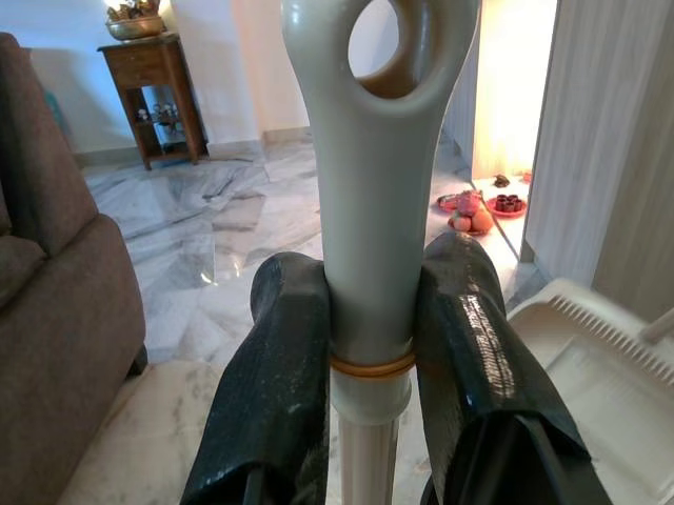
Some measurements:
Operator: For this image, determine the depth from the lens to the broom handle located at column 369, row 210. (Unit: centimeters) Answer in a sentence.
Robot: Measured from the camera, the broom handle located at column 369, row 210 is 7.3 cm away.
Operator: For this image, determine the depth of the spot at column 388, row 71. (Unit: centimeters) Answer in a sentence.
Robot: Measured from the camera, the spot at column 388, row 71 is 7.6 cm away.
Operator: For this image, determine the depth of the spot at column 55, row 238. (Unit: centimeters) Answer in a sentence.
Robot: Measured from the camera, the spot at column 55, row 238 is 83.6 cm away.
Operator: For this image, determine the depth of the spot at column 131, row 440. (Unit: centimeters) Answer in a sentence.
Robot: Measured from the camera, the spot at column 131, row 440 is 97.7 cm away.
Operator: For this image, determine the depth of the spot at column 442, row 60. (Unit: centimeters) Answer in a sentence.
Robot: Measured from the camera, the spot at column 442, row 60 is 6.7 cm away.
